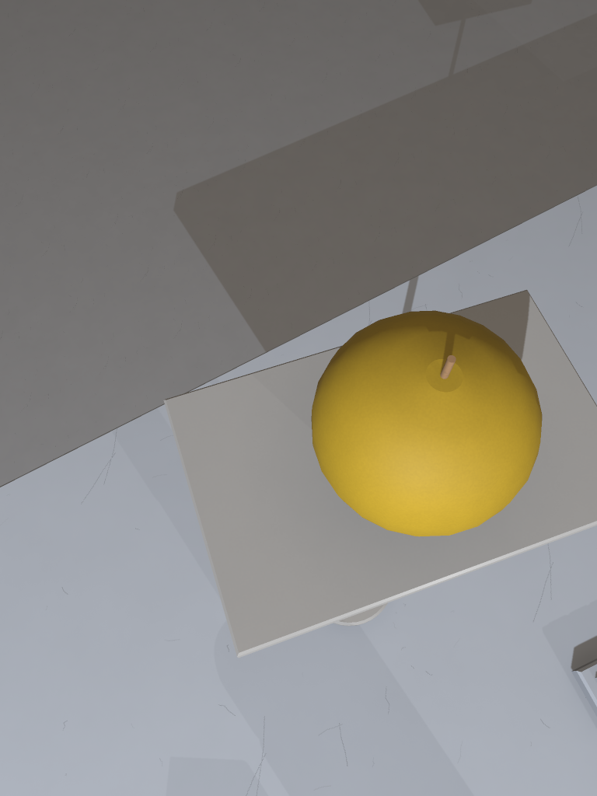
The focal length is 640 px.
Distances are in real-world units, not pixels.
Give an estimate of the distance between the spot at <233, 583> and the spot at <355, 616>. A rough figure will do.

That's roughly 299 millimetres.

Which lies at a shorter distance from the camera: the spot at <233, 583> or the spot at <10, 710>?

It looks like the spot at <233, 583> is nearer.

Estimate the true distance between the spot at <388, 85> and the spot at <406, 37>. A rough figure will do.

218 millimetres or so.

